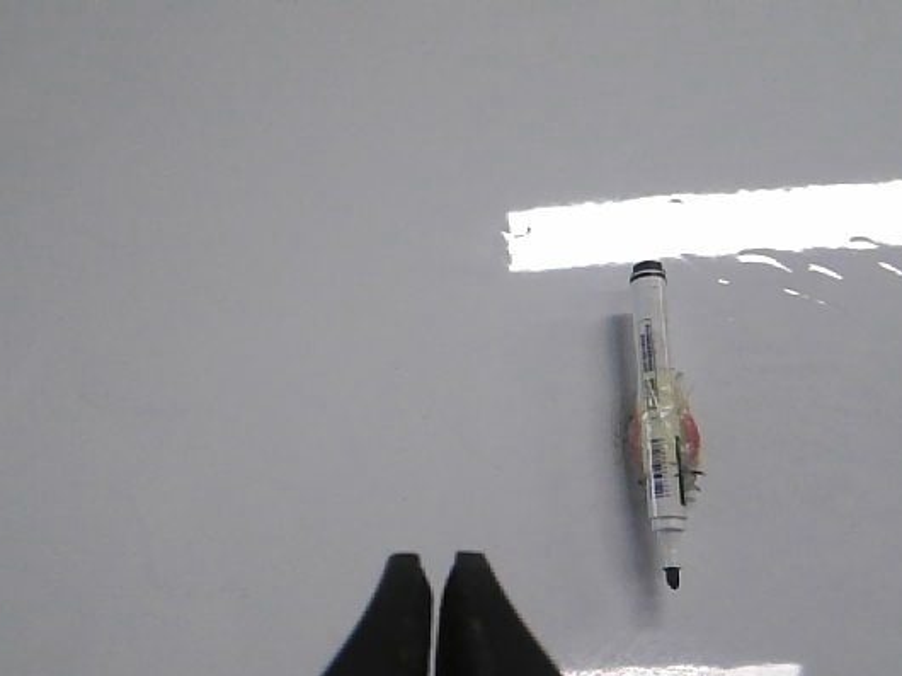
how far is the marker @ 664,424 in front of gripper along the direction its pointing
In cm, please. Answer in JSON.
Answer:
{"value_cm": 22.8}
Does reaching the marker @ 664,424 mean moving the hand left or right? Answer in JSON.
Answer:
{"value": "right"}
